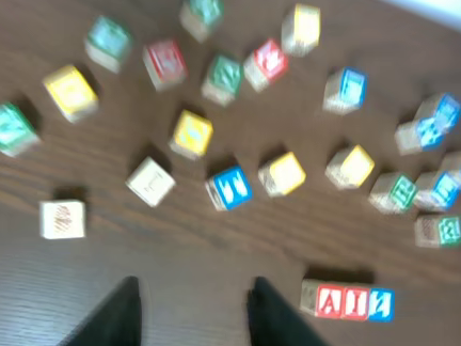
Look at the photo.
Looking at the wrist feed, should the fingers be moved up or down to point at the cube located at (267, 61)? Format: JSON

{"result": "up"}

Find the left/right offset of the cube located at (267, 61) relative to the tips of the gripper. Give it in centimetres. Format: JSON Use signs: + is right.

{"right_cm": 7.6}

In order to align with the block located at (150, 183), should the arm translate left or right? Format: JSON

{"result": "left"}

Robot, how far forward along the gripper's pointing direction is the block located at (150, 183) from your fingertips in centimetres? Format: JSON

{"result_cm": 20.2}

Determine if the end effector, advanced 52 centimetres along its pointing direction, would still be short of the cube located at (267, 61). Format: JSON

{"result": false}

